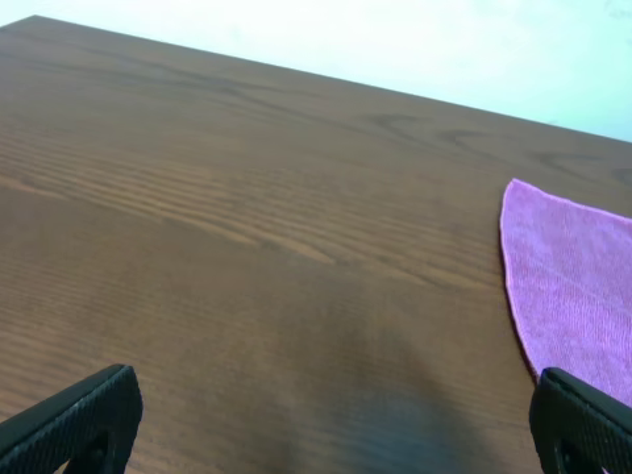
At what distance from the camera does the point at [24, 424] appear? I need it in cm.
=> roughly 6.7 cm
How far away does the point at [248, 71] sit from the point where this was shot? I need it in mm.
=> roughly 573 mm
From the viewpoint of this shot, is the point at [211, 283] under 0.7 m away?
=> yep
